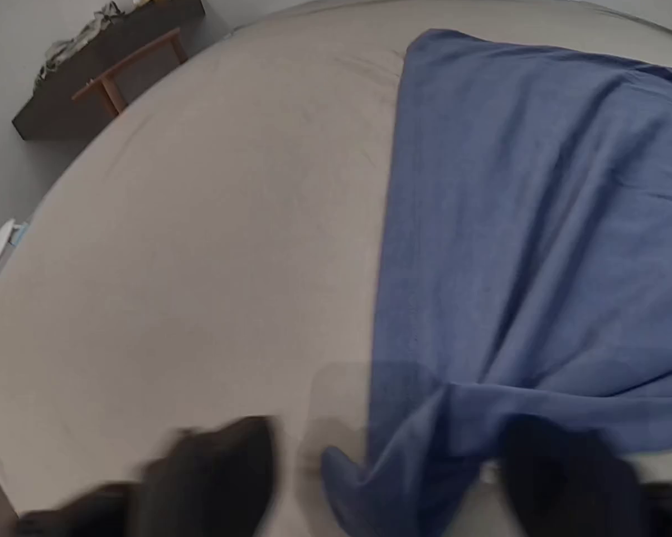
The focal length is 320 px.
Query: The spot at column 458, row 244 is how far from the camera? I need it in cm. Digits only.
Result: 15.4
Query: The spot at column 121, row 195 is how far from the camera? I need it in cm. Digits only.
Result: 30.0
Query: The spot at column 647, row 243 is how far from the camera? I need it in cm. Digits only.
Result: 14.2
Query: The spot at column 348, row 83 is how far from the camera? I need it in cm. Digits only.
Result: 31.0
